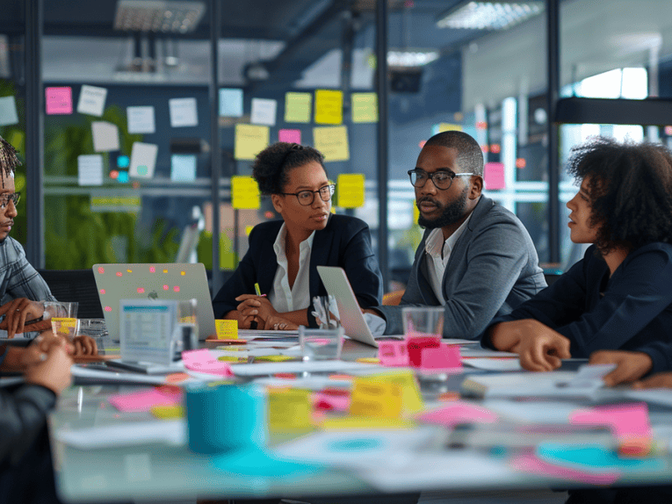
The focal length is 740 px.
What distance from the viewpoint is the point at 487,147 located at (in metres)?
5.42

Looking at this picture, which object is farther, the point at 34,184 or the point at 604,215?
the point at 34,184

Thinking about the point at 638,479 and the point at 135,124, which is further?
the point at 135,124

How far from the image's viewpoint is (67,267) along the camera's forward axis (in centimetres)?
481

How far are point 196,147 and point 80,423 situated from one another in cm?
410

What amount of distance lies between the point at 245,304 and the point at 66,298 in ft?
2.45

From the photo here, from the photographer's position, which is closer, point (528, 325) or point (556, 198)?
point (528, 325)

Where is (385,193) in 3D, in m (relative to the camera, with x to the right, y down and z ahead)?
(0.34, -0.41, 5.17)

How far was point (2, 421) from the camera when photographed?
0.90m

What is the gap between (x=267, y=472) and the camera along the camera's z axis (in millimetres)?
845

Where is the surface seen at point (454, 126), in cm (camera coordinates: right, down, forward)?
(85, -91, 539)

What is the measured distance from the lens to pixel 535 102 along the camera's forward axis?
17.9 feet

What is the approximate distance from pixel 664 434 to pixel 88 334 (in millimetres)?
1532

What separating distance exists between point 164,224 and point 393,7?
2.20 meters

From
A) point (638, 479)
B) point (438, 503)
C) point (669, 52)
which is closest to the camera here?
point (638, 479)

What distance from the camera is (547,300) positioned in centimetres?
211

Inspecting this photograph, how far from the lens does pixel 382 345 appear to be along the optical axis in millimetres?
1717

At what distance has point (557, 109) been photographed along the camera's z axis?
4.09 meters

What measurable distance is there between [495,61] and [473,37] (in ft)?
0.81

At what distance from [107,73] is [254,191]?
1.28 meters

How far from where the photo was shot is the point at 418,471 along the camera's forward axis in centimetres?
85

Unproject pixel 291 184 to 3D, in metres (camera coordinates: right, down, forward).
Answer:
(-0.18, -0.27, 2.97)

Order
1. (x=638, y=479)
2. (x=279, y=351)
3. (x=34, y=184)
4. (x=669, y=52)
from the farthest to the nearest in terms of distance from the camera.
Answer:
1. (x=669, y=52)
2. (x=34, y=184)
3. (x=279, y=351)
4. (x=638, y=479)
